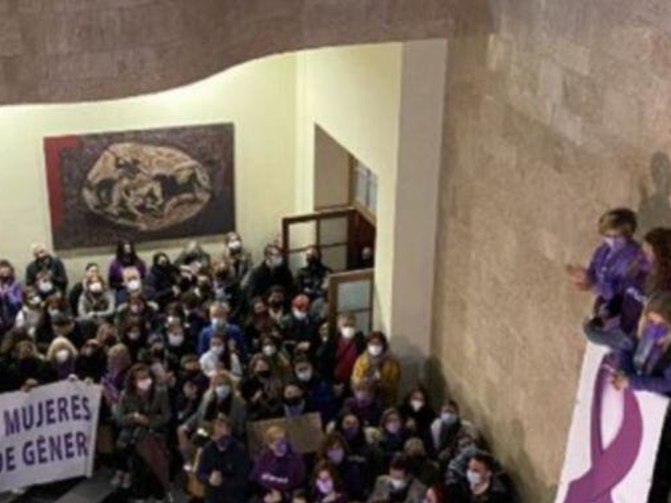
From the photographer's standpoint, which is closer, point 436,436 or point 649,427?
point 649,427

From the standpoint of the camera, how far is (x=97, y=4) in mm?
10266

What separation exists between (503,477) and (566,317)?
1.68 meters

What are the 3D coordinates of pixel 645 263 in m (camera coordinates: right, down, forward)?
(2.01, 0.08, 7.90)

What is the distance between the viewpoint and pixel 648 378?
23.4ft

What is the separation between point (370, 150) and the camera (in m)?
13.4

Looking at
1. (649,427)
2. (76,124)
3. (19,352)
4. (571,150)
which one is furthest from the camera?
(76,124)

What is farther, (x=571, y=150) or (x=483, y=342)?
(x=483, y=342)

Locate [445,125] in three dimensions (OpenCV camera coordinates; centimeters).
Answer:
(114, -132, 1245)

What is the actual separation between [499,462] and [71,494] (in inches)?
177

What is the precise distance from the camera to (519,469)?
1139 centimetres

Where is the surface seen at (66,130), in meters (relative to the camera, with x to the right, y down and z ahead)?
(-3.67, -1.65, 15.77)

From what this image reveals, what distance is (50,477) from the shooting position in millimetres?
12277

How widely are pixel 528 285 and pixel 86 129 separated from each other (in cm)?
739

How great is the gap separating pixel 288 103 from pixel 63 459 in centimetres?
647

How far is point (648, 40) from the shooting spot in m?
8.82

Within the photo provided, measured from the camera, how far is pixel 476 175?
39.0ft

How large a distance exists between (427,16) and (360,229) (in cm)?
477

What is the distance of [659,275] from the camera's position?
7.63 m

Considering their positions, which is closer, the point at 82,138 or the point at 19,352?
the point at 19,352

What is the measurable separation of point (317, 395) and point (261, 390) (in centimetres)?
70

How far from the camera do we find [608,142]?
9479 mm

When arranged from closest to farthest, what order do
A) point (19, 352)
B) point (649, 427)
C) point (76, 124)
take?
1. point (649, 427)
2. point (19, 352)
3. point (76, 124)
